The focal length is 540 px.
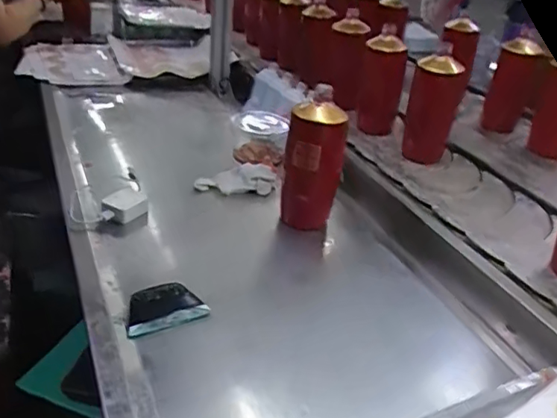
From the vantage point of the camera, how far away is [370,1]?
177.1 cm

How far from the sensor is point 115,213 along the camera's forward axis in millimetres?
774

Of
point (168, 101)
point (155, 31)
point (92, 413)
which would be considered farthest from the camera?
point (155, 31)

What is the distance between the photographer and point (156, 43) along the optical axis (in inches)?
60.81

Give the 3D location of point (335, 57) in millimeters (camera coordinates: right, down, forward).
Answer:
(133, -355, 1276)

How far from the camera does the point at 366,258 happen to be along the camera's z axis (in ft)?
2.31

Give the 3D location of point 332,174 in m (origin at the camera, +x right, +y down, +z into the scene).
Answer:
(0.080, -0.051, 0.799)

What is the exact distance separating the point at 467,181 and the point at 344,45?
0.49 metres

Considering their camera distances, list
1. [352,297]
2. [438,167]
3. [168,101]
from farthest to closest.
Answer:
1. [168,101]
2. [438,167]
3. [352,297]

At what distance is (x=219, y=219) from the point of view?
0.93 m

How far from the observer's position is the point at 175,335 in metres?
0.59

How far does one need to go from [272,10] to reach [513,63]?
0.71 m

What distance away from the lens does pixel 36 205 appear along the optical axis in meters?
1.82

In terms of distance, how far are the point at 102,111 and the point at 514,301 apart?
95.2cm

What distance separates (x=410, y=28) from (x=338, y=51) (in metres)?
0.56

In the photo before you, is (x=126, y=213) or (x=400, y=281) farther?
(x=126, y=213)

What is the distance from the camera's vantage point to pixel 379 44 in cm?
106.1

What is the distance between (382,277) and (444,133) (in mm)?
425

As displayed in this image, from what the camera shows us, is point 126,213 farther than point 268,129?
No

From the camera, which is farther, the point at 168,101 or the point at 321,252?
the point at 168,101

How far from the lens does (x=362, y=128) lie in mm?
1131

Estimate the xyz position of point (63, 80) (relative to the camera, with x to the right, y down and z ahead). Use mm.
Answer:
(-467, -279, 1176)

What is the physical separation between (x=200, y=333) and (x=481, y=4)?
1.42 metres
